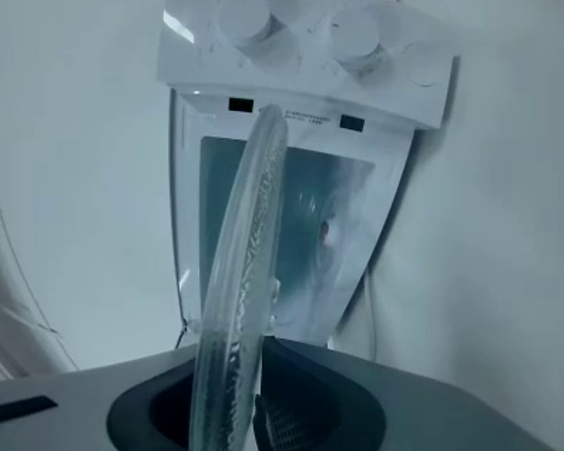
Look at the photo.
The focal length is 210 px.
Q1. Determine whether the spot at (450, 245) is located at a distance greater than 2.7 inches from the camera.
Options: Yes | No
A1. Yes

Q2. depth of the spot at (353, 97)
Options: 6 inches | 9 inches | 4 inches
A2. 6 inches

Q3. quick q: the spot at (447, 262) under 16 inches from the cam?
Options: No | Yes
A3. Yes

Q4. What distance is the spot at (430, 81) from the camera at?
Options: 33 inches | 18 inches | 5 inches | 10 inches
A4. 5 inches

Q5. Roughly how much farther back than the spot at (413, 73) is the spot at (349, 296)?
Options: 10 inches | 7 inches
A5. 7 inches

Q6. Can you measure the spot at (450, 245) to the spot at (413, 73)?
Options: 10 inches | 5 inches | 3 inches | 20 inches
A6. 5 inches

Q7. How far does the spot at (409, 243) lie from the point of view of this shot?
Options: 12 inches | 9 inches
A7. 9 inches

